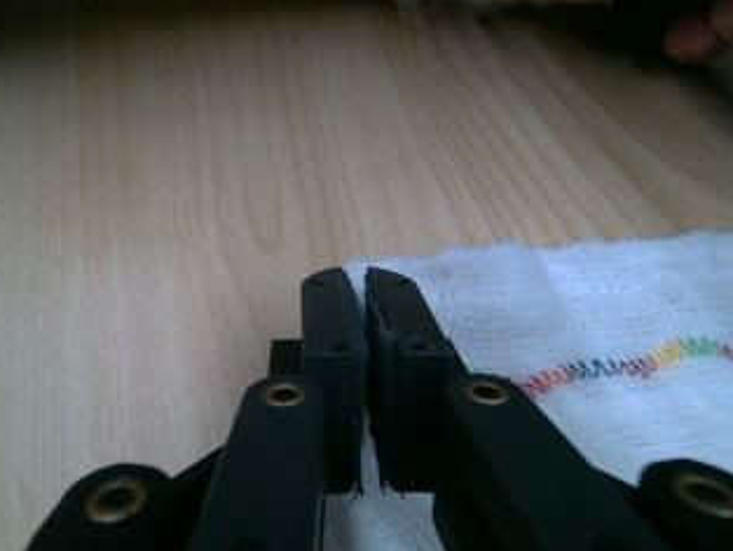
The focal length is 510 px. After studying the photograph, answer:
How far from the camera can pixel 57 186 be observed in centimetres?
12.0

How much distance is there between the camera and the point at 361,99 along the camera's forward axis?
5.95 inches

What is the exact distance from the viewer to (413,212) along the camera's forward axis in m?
0.135

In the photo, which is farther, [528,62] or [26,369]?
[528,62]

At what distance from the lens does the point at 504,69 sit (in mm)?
168

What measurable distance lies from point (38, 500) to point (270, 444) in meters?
0.063

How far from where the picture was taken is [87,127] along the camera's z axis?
13.0 centimetres

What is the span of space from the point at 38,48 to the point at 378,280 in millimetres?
127

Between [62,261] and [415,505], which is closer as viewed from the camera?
[415,505]

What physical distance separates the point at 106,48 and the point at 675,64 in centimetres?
18.6

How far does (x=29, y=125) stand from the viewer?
0.416ft

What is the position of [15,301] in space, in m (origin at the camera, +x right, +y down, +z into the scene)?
(-0.078, 0.006, 0.105)

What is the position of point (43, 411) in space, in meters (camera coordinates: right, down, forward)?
(-0.065, 0.028, 0.096)

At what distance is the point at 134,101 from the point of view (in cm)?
13.6

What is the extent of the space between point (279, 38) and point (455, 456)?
0.456 ft

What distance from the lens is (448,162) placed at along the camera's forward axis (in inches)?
5.73

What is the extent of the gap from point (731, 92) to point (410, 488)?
178mm

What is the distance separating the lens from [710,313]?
0.449ft

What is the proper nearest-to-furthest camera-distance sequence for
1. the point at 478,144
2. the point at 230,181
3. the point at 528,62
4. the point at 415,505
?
the point at 415,505
the point at 230,181
the point at 478,144
the point at 528,62

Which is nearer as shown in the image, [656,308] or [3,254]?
[3,254]

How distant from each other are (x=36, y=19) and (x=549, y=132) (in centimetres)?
15.9

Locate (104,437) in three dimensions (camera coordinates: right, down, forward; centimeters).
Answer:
(-5.2, 3.2, 9.7)

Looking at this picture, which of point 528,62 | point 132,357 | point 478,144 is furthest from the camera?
point 528,62
